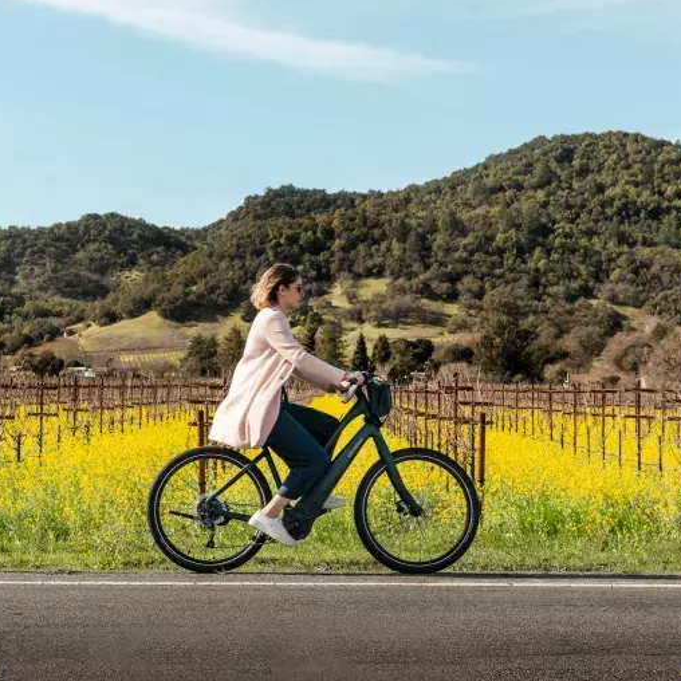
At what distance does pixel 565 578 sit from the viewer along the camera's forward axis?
923 centimetres

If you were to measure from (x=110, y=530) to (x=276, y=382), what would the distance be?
14.4 feet

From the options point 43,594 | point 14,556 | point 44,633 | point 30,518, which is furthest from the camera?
point 30,518

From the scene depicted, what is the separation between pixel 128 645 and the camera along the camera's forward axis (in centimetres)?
645

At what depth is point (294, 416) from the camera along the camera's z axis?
7.94 metres

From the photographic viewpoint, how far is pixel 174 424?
35.2m

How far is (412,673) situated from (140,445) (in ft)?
58.8

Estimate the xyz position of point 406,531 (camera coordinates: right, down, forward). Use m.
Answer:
(0.51, 1.48, 8.33)

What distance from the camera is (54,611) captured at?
24.5 ft

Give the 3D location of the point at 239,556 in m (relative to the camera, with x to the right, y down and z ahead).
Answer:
(-0.79, 1.69, 8.39)

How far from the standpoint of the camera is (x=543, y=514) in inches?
515

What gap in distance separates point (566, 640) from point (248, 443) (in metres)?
2.50

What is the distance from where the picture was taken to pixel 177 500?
8.48m

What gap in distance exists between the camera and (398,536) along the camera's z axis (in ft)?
27.7

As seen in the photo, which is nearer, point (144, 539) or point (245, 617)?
point (245, 617)

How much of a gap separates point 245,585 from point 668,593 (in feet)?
10.9

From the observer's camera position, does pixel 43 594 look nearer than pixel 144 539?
Yes

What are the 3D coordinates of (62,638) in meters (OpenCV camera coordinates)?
(-1.71, 1.84, 6.62)

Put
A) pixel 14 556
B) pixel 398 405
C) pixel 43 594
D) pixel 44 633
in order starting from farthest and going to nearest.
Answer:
pixel 398 405, pixel 14 556, pixel 43 594, pixel 44 633

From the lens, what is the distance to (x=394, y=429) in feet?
136

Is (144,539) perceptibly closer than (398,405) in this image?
Yes

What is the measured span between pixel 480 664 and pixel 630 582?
3.40m

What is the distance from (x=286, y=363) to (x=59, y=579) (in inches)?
117
